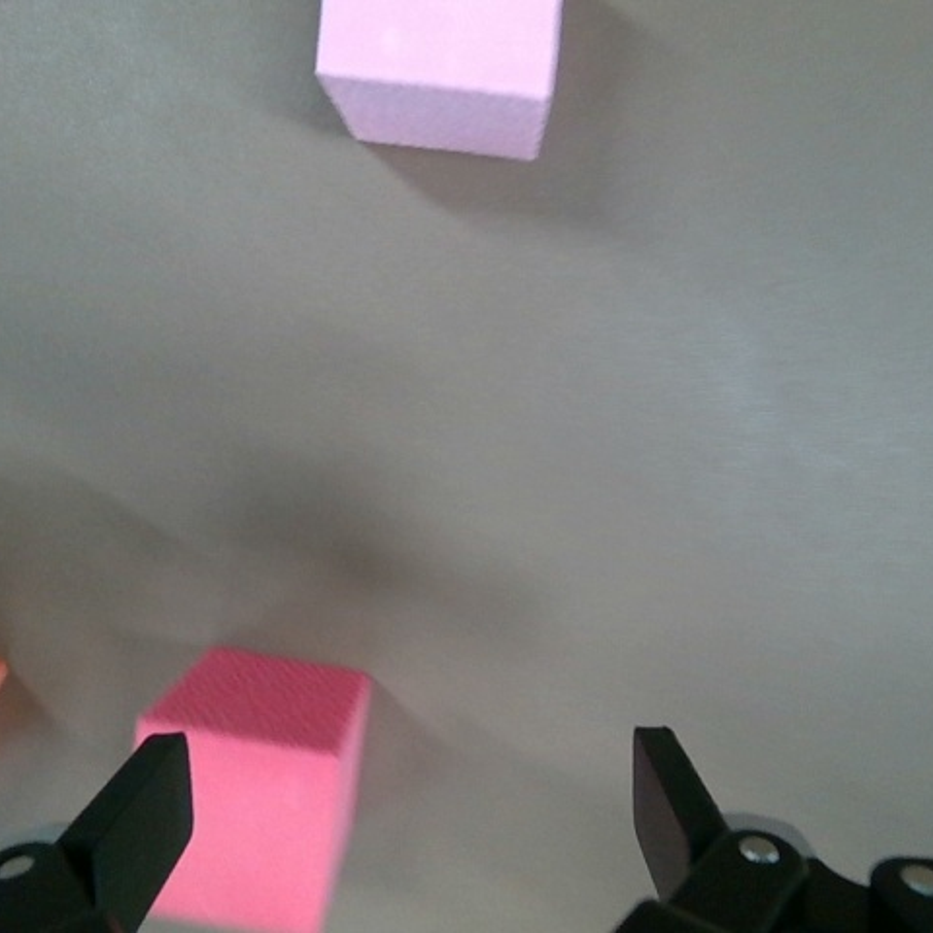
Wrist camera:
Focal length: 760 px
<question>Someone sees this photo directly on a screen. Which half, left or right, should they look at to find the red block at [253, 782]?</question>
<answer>left</answer>
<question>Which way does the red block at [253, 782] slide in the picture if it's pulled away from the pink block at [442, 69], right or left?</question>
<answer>left</answer>
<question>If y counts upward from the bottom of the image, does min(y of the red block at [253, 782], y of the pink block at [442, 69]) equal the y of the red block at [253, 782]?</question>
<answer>yes</answer>
